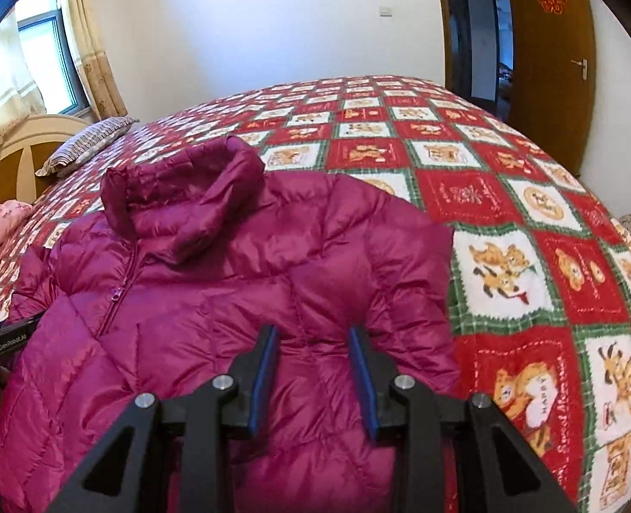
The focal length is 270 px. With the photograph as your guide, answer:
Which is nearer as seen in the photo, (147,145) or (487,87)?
(147,145)

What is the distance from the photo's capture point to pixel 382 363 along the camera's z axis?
8.5 centimetres

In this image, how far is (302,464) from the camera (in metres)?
0.07

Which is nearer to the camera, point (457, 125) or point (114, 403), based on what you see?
point (114, 403)

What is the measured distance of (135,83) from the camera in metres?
1.39

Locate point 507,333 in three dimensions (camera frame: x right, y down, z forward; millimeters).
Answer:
(107, 41, 112)

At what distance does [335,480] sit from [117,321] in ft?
0.54

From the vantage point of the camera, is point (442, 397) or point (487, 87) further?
point (487, 87)

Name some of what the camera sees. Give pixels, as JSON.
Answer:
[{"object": "wooden door", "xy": [549, 68]}]

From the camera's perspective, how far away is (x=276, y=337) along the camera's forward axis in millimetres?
104

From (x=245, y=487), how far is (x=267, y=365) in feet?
0.16

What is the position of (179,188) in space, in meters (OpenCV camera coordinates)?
(-0.146, -0.074, 0.249)

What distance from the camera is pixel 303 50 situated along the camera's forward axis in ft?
4.85

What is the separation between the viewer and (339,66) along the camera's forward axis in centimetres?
155.8

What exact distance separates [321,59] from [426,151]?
1805 mm

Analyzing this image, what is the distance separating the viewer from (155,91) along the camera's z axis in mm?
1582

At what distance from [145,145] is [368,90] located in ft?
2.13

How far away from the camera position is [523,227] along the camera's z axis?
168 millimetres
